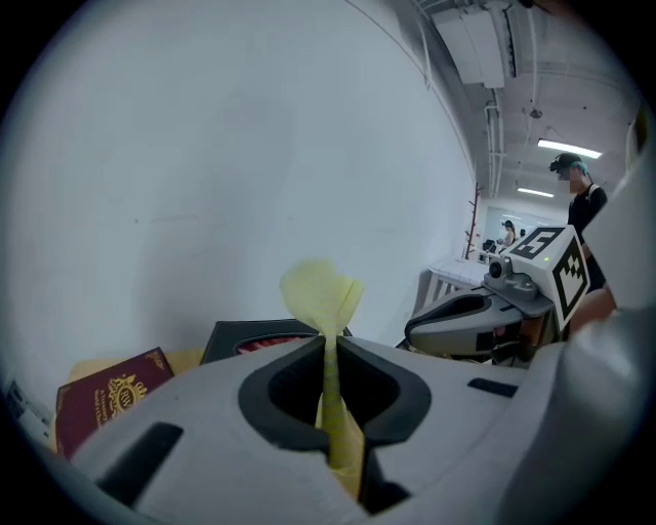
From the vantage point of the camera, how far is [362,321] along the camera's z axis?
657mm

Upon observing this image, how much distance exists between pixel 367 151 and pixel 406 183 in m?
0.275

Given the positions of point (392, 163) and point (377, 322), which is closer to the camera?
point (392, 163)

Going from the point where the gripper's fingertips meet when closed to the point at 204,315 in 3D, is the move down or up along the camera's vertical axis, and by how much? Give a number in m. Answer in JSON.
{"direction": "down", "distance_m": 0.068}

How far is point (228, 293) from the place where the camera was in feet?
1.022

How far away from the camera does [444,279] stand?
845 millimetres

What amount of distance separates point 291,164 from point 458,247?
6.458 feet

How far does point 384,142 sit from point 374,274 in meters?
0.525

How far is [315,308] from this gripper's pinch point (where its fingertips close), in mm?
25

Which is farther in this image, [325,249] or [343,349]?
[325,249]

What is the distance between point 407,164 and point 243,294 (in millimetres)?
804

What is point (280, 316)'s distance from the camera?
1.312 ft

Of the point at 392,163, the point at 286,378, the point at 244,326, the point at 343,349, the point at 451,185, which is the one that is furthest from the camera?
the point at 451,185

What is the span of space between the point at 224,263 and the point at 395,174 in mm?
661

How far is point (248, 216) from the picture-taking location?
0.307 metres

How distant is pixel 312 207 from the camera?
0.390 meters

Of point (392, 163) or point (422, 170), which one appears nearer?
point (392, 163)

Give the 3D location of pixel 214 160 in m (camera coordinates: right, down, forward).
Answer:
(-0.225, -0.203, 0.237)

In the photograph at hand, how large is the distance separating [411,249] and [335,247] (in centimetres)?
51.9

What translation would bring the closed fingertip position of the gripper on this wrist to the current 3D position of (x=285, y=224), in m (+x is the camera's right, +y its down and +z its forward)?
(-0.108, -0.144, 0.249)

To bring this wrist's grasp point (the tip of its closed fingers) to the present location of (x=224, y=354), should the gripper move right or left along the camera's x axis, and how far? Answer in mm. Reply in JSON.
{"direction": "left", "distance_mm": 132}

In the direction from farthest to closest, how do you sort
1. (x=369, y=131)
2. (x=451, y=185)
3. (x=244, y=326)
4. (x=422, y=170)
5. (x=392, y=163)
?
(x=451, y=185), (x=422, y=170), (x=392, y=163), (x=369, y=131), (x=244, y=326)

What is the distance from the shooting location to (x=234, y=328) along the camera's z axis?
7.71 inches

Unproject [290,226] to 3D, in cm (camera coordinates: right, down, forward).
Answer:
(-8.9, -8.7, 36.8)

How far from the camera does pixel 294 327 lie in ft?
0.719

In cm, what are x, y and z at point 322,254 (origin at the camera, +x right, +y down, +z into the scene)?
(-1.4, -2.0, 44.1)

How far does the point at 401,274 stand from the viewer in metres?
0.756
